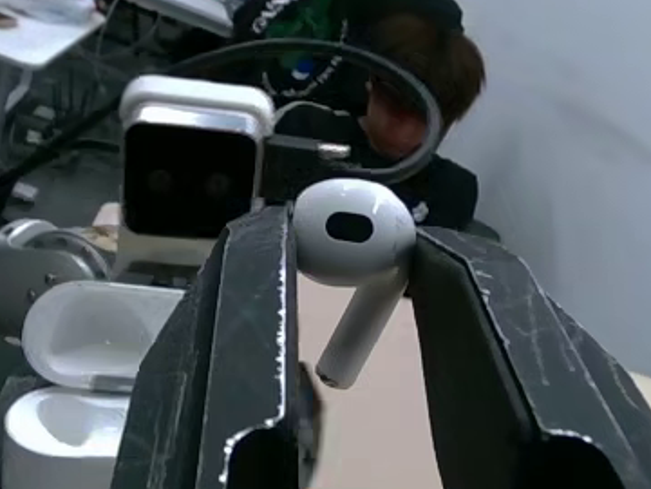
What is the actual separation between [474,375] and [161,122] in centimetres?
15.0

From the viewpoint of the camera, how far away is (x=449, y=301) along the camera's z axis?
0.082 metres

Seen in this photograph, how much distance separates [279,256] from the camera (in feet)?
0.267

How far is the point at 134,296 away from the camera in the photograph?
0.496 ft

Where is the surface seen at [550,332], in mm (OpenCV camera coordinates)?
(22, 8, 70)

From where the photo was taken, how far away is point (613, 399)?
0.212 feet

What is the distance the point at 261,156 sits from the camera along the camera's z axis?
211mm

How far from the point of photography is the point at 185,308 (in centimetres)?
7.3

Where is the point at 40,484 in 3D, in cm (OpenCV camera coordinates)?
(-5.3, 4.5, 13.4)

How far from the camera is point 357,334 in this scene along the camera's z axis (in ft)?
0.416

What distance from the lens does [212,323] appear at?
2.72 inches

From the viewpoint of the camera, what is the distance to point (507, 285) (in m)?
0.077

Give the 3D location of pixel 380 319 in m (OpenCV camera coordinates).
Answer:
(0.009, 0.013, 0.123)
